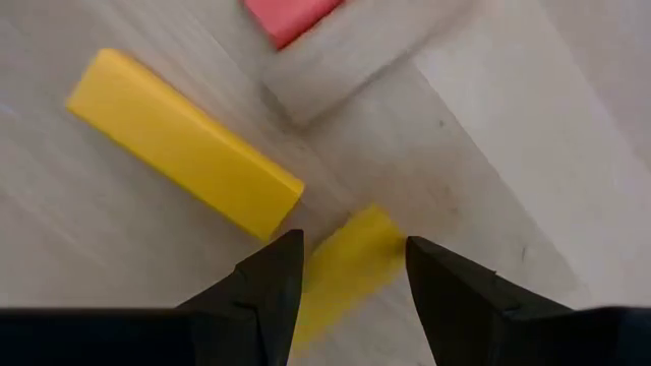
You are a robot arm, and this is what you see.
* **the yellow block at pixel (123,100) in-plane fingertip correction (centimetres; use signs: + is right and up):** [-8, 4]
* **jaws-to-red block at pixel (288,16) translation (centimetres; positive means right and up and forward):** [-2, 7, 2]
